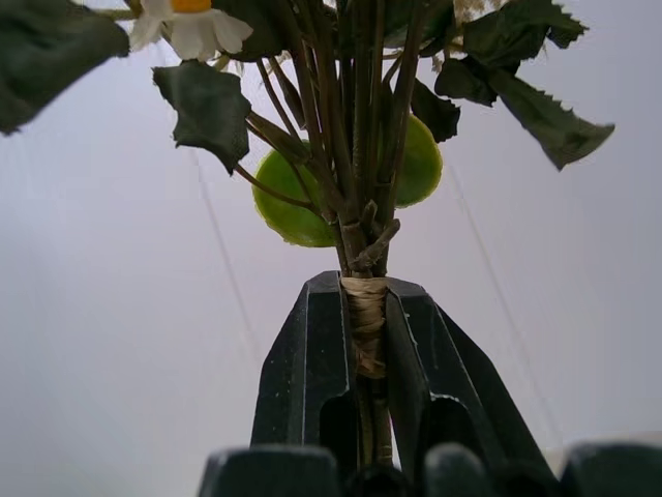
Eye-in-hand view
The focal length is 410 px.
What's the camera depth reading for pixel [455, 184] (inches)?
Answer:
22.4 inches
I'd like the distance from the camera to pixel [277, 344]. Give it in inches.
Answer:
2.9 inches
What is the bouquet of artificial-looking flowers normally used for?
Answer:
It is normally used as decoration.
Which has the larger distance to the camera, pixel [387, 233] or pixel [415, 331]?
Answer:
pixel [387, 233]
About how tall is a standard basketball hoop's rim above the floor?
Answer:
A standard basketball rim is about 3 meters, or 10 feet, above the floor.
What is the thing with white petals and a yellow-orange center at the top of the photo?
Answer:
A daisy-like flower
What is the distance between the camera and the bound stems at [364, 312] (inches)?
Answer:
3.5 inches
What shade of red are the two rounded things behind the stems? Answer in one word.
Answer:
Green
